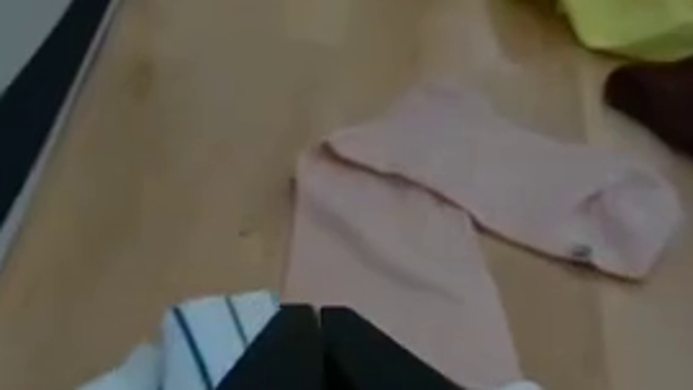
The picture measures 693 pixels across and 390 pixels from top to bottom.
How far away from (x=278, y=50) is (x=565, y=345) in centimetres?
22.6

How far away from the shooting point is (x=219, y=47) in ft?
1.487

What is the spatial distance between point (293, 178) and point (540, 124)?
0.132 meters

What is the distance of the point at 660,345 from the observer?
1.065 feet

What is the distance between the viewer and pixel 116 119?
1.297 ft

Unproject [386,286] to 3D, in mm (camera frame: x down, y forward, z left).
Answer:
(36, 330, -14)

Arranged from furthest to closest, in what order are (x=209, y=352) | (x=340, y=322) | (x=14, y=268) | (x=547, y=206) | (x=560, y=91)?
(x=560, y=91)
(x=547, y=206)
(x=14, y=268)
(x=209, y=352)
(x=340, y=322)

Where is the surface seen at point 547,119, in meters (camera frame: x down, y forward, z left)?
(-0.038, 0.430, -0.099)

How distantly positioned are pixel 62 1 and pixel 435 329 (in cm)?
18.8

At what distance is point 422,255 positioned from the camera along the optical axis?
345mm

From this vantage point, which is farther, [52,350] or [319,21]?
[319,21]

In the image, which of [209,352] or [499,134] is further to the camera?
[499,134]

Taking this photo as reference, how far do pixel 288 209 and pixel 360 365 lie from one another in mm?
274

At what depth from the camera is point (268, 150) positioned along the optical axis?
0.388 metres

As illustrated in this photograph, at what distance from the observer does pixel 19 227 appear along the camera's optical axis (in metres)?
0.331

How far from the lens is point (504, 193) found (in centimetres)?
38.1

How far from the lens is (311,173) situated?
375 mm

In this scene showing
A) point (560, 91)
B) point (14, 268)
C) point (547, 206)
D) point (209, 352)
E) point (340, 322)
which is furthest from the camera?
point (560, 91)

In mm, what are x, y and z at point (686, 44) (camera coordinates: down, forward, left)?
(-77, 449, -172)

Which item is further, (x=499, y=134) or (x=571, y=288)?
(x=499, y=134)

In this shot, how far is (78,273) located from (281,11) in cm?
23.0

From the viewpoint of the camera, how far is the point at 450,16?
1.640 ft

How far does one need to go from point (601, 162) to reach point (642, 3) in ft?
0.375
